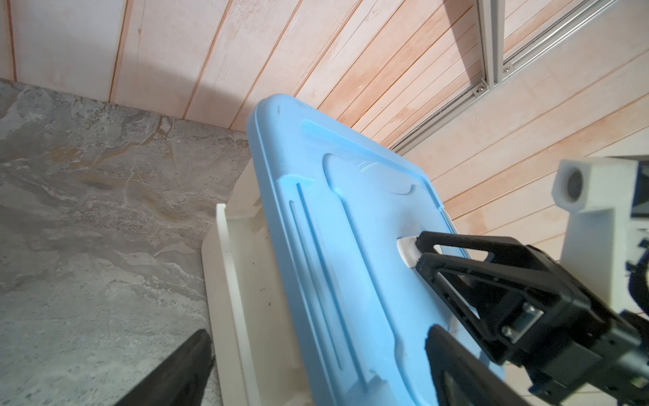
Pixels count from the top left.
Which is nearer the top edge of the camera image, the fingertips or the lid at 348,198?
The lid at 348,198

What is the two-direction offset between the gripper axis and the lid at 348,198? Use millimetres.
Right by 23 millimetres, up by 22 millimetres

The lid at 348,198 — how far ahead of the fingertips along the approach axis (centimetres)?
9 centimetres

